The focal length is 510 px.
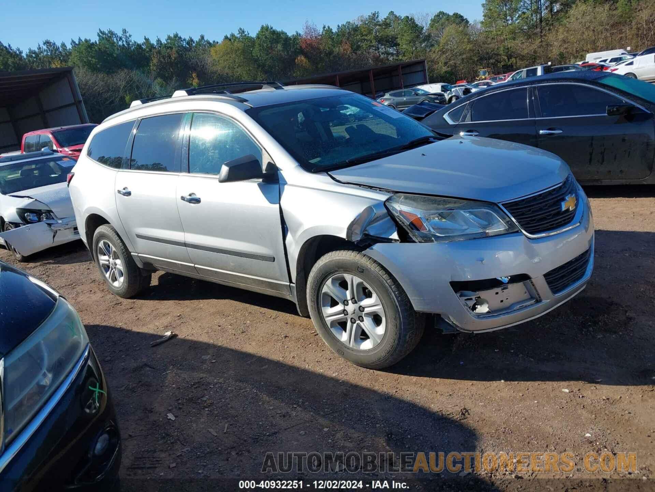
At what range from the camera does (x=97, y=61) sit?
60.8 meters

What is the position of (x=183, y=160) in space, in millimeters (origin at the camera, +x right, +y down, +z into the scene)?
(-1183, -704, 4227)

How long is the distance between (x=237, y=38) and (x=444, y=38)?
1137 inches

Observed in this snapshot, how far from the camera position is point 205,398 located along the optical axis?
3.36m

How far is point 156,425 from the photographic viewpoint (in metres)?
3.16

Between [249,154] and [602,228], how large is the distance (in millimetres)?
3840

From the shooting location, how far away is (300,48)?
67750mm

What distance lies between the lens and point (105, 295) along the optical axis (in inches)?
227

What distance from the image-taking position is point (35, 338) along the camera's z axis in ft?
6.68

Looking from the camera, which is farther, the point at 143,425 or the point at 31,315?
the point at 143,425

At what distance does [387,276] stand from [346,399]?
0.79 metres

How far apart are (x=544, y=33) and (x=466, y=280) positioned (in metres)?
67.9

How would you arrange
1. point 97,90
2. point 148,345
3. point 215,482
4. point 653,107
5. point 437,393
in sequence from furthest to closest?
point 97,90 → point 653,107 → point 148,345 → point 437,393 → point 215,482

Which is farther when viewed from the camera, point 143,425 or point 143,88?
point 143,88

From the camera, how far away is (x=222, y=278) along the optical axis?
4.23 metres

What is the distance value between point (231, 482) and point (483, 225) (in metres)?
1.93

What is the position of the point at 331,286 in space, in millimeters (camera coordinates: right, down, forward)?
(26, 266, 3355)

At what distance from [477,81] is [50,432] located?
55587 millimetres

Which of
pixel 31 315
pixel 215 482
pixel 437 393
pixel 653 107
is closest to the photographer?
pixel 31 315

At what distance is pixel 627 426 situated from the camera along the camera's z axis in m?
2.57

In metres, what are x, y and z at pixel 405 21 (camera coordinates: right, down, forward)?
(11.89, -34.22, 78.56)

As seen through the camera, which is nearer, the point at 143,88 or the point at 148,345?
the point at 148,345

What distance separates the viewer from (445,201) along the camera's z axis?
9.83 feet
